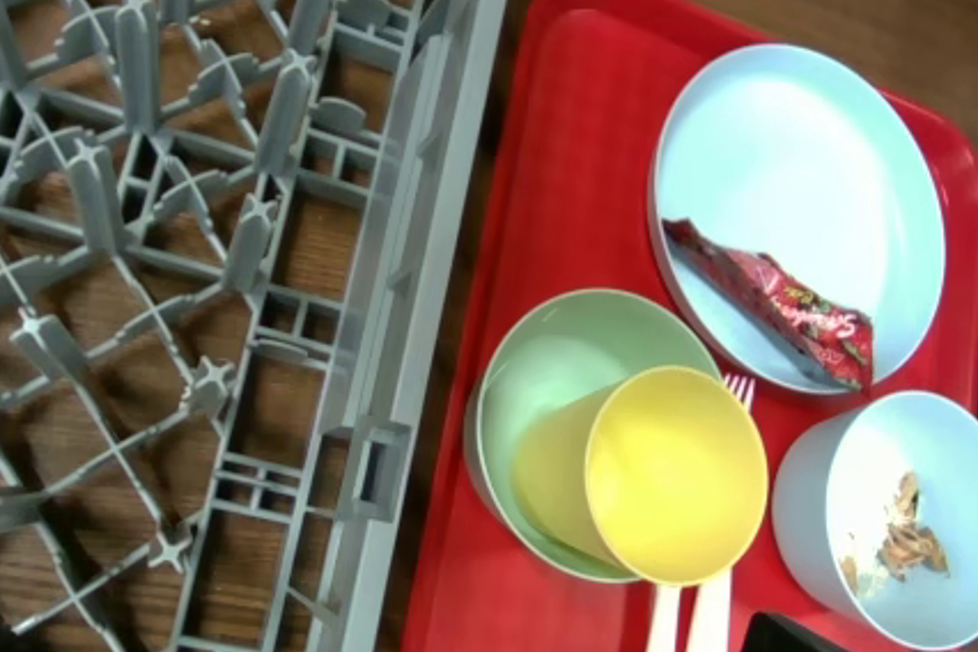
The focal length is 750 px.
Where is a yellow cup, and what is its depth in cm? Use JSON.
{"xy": [639, 462], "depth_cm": 32.1}
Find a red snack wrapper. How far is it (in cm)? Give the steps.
Pixel: (827, 329)
Endpoints: (684, 251), (871, 363)
Span in pixels = sqrt((871 - 684)^2 + (363 - 251)^2) = 218 px
Actual span ≈ 11.3 cm
Distance = focal length * actual span / span in pixels = 750 * 11.3 / 218 = 38.9 cm
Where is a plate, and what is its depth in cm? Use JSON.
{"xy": [790, 171], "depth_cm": 40.3}
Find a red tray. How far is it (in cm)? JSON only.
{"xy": [526, 637], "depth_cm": 33.3}
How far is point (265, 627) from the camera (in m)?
0.296
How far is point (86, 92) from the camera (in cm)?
30.3
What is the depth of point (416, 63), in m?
0.308
